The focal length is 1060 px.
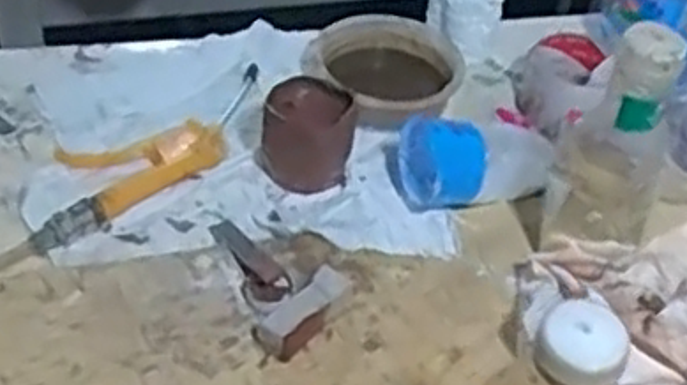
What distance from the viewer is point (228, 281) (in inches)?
28.67

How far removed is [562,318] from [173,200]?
0.405 metres

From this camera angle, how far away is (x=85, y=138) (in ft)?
2.720

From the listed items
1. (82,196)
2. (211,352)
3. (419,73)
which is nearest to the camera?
(211,352)

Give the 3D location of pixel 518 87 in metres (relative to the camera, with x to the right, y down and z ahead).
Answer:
(0.156, -0.094, 0.941)

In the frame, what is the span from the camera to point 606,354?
1.476ft

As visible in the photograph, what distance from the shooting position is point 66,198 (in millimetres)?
780

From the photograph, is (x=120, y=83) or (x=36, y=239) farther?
(x=120, y=83)

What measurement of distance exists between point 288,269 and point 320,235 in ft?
0.146

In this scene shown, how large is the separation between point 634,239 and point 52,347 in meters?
0.381

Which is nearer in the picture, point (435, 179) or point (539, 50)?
point (435, 179)

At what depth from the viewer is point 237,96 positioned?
2.917 ft

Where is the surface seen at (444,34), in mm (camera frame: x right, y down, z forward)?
(89, -140, 940)

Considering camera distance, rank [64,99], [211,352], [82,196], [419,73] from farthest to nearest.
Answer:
[419,73] → [64,99] → [82,196] → [211,352]

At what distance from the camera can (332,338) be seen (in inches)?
27.77

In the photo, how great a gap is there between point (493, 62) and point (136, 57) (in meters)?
0.322

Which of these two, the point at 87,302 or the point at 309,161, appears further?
the point at 309,161

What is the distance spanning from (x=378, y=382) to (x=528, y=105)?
0.326 meters

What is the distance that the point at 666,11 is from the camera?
89.4 cm

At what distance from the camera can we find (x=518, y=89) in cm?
93.8

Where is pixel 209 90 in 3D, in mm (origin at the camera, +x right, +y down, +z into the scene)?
(-112, -85, 893)

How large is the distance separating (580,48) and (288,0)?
3.456 feet

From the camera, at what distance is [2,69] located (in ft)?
2.962
